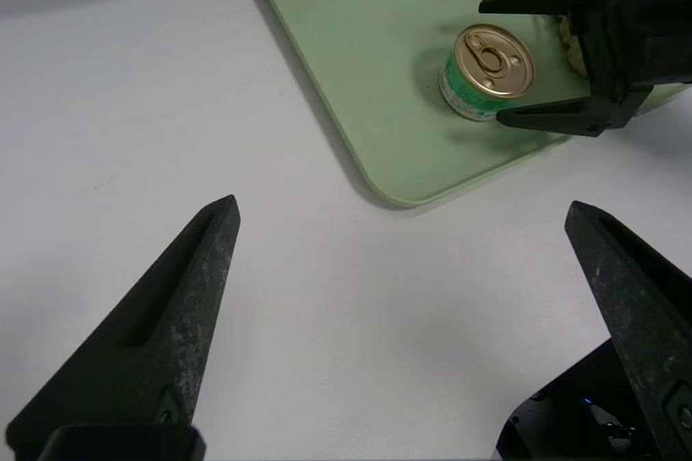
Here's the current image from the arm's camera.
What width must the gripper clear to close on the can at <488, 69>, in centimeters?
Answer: 6.1 centimeters
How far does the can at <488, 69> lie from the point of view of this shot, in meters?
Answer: 0.317 meters
